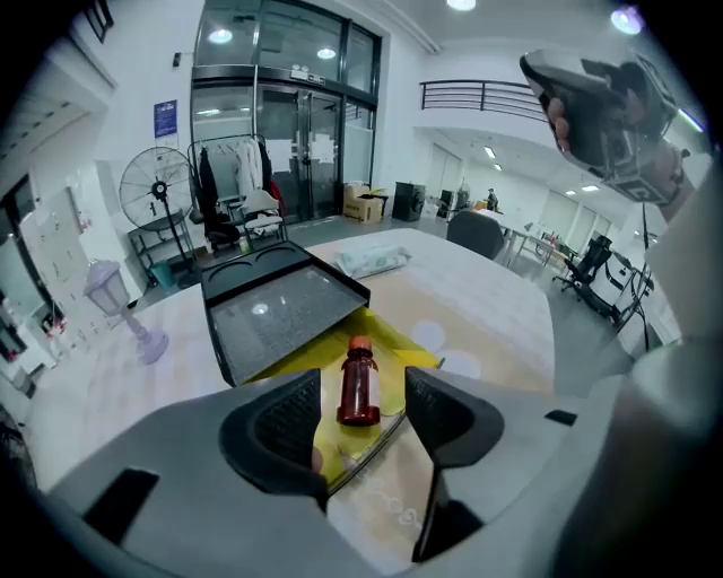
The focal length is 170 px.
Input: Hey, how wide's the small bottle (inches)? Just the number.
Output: 1.7
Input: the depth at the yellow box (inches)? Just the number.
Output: 10.0
